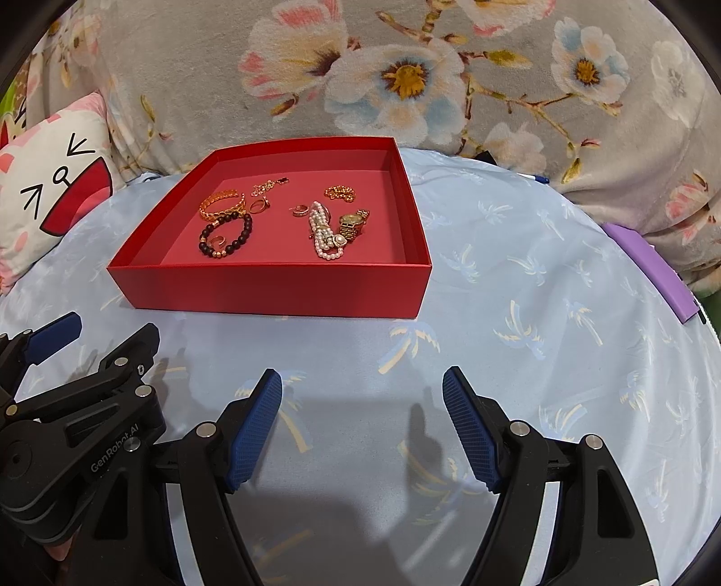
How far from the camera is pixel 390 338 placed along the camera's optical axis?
17.8 cm

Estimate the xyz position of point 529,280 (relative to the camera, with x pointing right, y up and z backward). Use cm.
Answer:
(15.7, 2.1, -22.9)

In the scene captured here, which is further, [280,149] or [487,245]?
[280,149]

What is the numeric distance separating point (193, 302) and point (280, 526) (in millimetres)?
157

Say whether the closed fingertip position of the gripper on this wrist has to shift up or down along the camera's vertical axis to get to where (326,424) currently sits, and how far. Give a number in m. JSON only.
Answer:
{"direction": "down", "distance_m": 0.027}

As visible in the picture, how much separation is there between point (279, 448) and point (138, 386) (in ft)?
0.252

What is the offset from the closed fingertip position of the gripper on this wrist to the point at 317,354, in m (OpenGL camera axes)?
(-0.029, 0.005, -0.037)

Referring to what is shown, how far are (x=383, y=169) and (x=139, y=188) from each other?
0.441m

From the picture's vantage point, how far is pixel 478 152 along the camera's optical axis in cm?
41.1

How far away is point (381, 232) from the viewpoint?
249 millimetres

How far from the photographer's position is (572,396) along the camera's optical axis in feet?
0.468

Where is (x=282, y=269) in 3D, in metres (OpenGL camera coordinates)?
(-0.046, 0.019, -0.153)

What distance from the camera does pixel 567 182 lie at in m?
0.368

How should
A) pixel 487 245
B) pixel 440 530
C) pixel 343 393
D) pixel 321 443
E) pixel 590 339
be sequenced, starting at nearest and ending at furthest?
1. pixel 440 530
2. pixel 321 443
3. pixel 343 393
4. pixel 590 339
5. pixel 487 245

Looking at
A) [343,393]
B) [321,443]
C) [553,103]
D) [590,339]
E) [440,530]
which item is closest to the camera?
[440,530]

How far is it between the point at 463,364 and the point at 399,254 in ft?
0.356

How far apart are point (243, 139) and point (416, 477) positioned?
0.542 metres

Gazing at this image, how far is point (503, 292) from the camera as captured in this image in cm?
21.4

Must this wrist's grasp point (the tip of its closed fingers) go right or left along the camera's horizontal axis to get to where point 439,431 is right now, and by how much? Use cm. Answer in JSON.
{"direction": "right", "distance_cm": 4.0}

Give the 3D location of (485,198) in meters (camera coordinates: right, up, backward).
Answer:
(0.155, 0.132, -0.309)

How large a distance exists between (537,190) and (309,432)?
16.33 inches

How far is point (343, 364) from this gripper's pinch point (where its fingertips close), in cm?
3.6

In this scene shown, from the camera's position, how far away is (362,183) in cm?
31.3

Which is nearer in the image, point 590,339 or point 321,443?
point 321,443

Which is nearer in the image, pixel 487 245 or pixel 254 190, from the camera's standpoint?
pixel 487 245

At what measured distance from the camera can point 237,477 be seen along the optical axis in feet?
0.200

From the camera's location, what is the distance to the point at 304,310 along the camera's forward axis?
182mm
